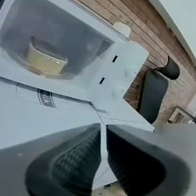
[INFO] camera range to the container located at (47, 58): 0.32 m
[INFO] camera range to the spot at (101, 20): 0.29 m
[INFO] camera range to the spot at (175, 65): 1.11 m
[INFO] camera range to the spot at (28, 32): 0.43 m
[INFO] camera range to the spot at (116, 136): 0.10 m
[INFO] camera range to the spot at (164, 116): 2.04 m
